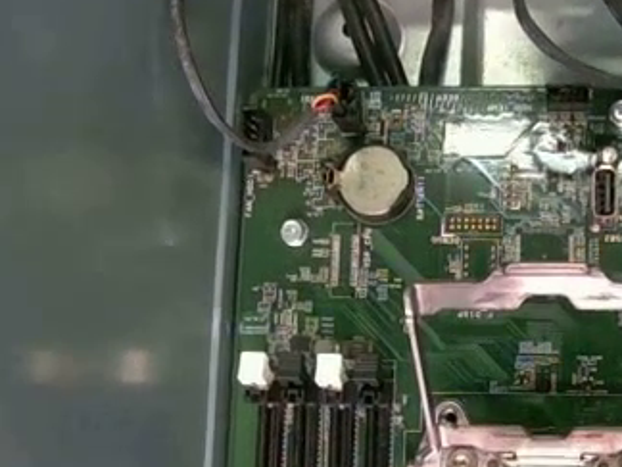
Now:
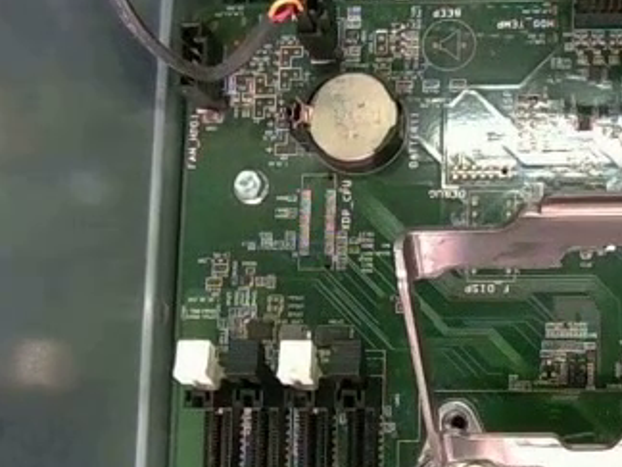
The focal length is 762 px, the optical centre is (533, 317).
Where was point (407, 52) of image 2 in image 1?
[416, 128]
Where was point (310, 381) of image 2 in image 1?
[338, 384]
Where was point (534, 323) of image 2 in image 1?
[511, 342]
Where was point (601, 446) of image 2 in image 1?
[558, 437]
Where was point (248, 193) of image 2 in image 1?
[291, 237]
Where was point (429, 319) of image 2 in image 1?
[429, 338]
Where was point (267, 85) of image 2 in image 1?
[307, 152]
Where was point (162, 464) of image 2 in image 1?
[224, 445]
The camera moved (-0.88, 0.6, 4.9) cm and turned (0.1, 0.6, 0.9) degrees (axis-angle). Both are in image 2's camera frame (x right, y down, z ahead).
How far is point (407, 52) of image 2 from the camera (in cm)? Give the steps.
Same point in image 1: (416, 128)
Lens distortion: small
Without the rotation = (416, 128) rotated by (-0.1, -0.6, -0.9) degrees = (405, 131)
Disparity in y = 131 - 52 = 79 px
Pixels from centre = 131 - 317 = -186 px
Depth = (focal length × move down - pixels from centre × move ahead) / disparity = (762 × 0.6 - (-186) × 4.9) / 79 = (457.2 - (-911.4)) / 79 = 1368.6 / 79 = 17.3 cm
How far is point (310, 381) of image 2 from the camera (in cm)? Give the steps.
Same point in image 1: (338, 384)
Lens distortion: small
Without the rotation = (338, 384) rotated by (-0.1, -0.6, -0.9) degrees = (331, 389)
Disparity in x = 331 - 310 = 21 px
Pixels from centre = 331 - 533 = -202 px
Depth = (focal length × move right - pixels from centre × move ahead) / disparity = (762 × (-0.88) - (-202) × 4.9) / 21 = (-670.56 - (-989.8)) / 21 = 319.24 / 21 = 15.2 cm
